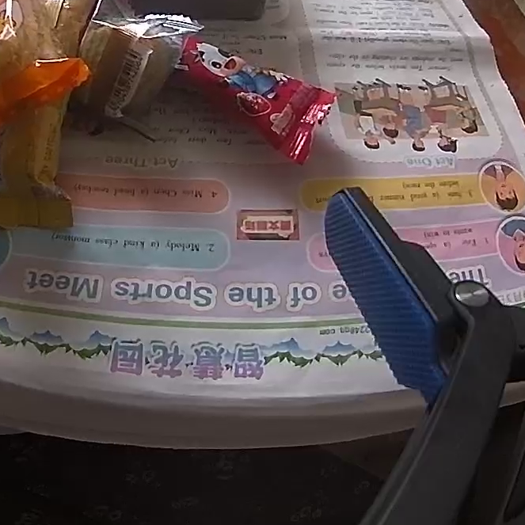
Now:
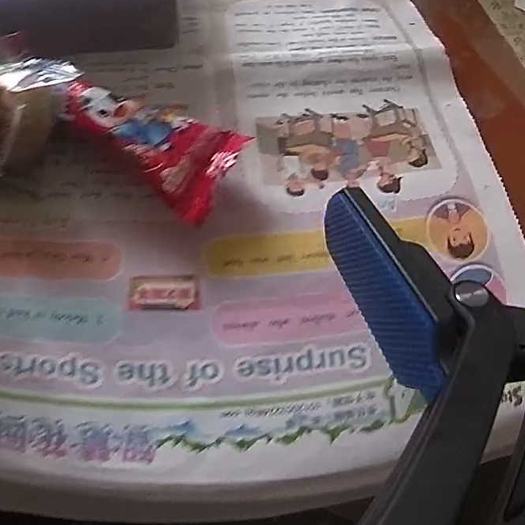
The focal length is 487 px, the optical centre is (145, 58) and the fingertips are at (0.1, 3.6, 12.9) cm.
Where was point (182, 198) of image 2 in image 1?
[286, 140]
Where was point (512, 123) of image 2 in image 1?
out of view
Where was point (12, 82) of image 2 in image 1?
[139, 31]
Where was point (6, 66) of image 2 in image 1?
[127, 19]
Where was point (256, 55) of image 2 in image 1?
[332, 30]
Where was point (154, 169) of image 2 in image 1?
[264, 113]
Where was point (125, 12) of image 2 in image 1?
out of view
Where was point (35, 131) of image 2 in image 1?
[154, 77]
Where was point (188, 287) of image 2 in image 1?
[289, 219]
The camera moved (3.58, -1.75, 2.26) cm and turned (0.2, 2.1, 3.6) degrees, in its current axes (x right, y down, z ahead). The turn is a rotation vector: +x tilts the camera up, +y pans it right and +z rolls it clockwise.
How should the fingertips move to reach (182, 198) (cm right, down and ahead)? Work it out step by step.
Same point in image 1: (286, 140)
Lens distortion: small
Without the rotation = (286, 140) rotated by (-0.2, -2.1, -3.6) degrees = (272, 133)
Shift in x = 272 − 182 = 90 px
Pixels from centre = 272 − 145 = 127 px
Depth = (focal length × move right − pixels from centre × move ahead) ÷ shift = (487 × 3.58 − 127 × 2.26) ÷ 90 = (1743.46 − 287.02) ÷ 90 = 1456.44 ÷ 90 = 16.2 cm
Right of the camera ≈ 1.2 cm
Down from the camera ≈ 4.8 cm
Offset = (right, down, depth) − fingertips = (1.2, 4.8, 16.2) − (0.1, 3.6, 12.9) = (1.1, 1.2, 3.3) cm
Between the fingers? no
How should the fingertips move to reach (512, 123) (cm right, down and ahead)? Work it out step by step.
Same point in image 1: out of view, so can't triangulate
Depth by eye ≈ 17.9 cm
Right of the camera ≈ 17.2 cm
Down from the camera ≈ 3.0 cm
Offset = (right, down, depth) − fingertips = (17.2, 3.0, 17.9) − (0.1, 3.6, 12.9) = (17.1, -0.6, 5.0) cm
Between the fingers? no
